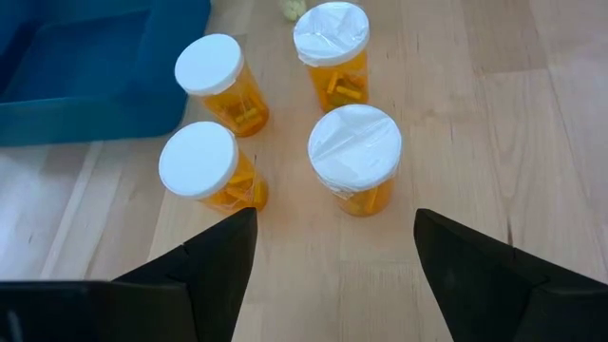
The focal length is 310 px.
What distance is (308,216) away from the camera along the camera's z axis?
211 mm

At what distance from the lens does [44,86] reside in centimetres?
33.3

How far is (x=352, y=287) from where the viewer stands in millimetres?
187

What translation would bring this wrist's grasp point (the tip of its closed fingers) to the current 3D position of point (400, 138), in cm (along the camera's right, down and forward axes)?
(3.4, -3.6, 3.6)

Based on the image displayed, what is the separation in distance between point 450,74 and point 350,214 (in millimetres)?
134

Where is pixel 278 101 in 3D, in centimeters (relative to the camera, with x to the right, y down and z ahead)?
(-2.3, -6.1, 25.8)

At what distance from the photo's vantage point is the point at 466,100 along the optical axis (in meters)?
0.221

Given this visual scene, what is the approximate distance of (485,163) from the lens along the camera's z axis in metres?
0.200

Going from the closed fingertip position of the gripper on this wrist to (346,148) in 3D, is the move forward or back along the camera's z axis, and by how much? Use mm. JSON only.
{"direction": "forward", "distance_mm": 38}

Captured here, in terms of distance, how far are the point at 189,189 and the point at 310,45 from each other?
0.107 m

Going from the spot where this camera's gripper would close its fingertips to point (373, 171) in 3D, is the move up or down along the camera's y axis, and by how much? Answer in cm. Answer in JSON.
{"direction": "up", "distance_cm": 2.0}

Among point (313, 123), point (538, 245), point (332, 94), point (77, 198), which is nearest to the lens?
point (538, 245)

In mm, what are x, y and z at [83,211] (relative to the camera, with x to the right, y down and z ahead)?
(-187, 31, 255)

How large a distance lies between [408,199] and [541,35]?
16.6cm

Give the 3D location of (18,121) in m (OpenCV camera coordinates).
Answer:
(-0.231, -0.042, 0.244)

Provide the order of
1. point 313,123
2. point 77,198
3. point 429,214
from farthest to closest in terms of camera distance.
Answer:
point 77,198, point 313,123, point 429,214

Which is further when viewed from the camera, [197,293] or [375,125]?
[375,125]

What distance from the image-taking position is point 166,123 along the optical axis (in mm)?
257

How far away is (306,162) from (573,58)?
0.669 feet

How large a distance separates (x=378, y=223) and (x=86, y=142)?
0.275 meters

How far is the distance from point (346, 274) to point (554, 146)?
155mm

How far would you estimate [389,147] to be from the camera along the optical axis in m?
0.143

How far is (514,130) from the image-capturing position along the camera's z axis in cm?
20.4

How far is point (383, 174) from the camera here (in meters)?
0.140

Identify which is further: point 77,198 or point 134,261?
point 77,198

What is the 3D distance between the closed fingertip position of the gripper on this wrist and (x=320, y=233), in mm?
97
